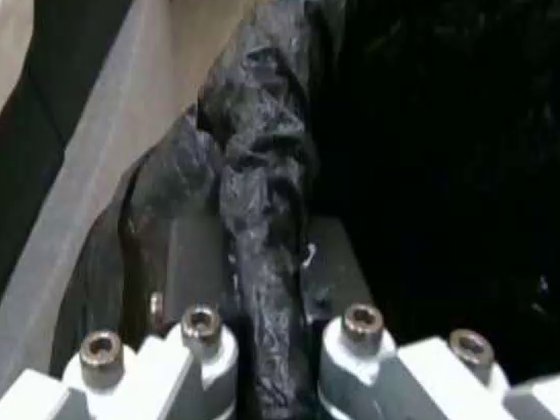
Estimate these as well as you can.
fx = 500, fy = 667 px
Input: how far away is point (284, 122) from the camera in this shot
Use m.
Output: 0.121 m
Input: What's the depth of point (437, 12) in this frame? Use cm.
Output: 17.1 cm
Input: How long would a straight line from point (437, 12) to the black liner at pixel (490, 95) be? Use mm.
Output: 37 mm
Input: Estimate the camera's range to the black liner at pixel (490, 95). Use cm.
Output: 19.3 cm
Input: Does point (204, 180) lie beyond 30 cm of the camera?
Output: No
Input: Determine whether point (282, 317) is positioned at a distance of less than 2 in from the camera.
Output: No
